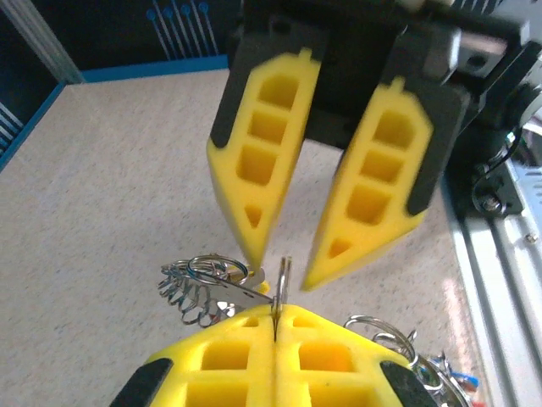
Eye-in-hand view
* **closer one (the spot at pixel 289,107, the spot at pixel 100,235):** the spot at pixel 289,107
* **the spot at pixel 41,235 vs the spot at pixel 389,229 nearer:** the spot at pixel 389,229
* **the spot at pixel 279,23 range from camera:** 4.2 inches
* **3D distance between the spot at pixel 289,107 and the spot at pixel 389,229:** 2.0 inches
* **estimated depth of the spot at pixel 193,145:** 20.7 inches
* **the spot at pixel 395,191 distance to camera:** 3.7 inches
